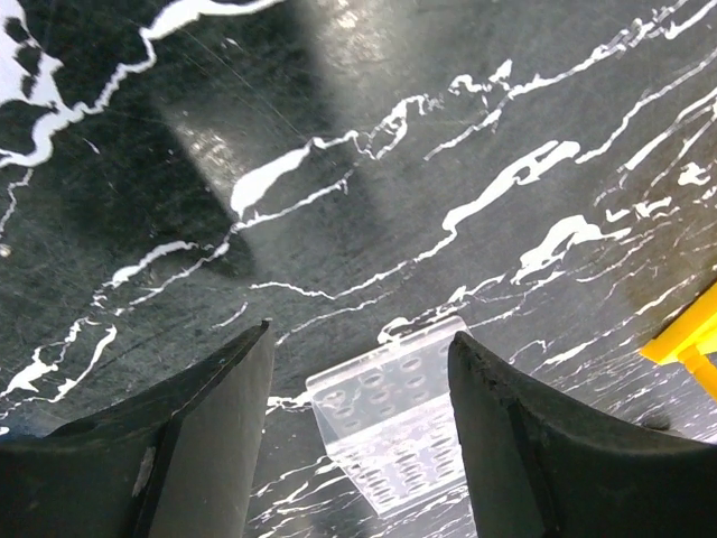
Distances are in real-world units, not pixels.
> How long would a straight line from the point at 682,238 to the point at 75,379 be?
271mm
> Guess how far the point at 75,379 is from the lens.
162mm
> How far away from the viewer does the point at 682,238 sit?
236mm
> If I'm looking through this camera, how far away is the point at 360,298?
183mm
